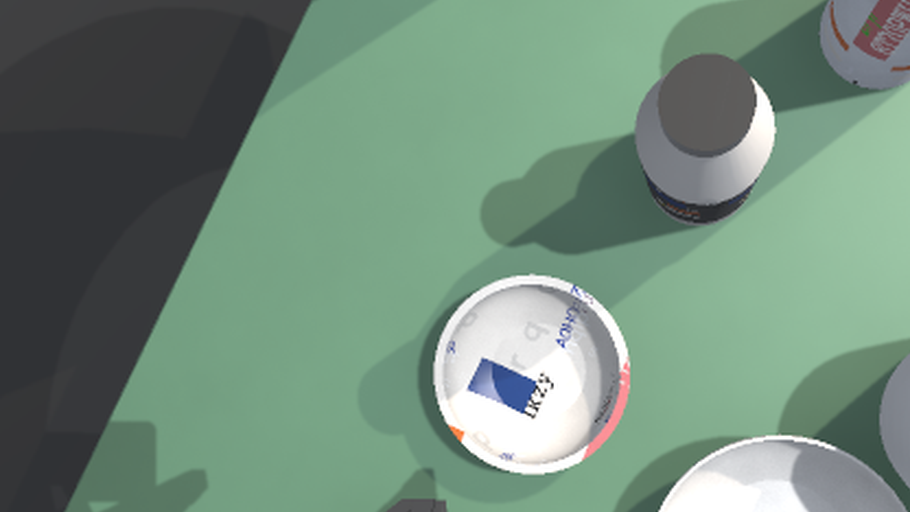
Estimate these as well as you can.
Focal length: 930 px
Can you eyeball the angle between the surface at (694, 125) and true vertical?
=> ~90 degrees
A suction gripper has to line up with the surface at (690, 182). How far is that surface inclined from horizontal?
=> ~69 degrees
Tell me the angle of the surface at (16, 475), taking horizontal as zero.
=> ~90 degrees
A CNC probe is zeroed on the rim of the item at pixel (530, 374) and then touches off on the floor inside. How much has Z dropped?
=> ~0.023 metres
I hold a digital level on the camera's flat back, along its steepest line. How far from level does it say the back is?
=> ~15 degrees
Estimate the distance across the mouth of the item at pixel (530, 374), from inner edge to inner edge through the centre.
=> ~0.082 metres
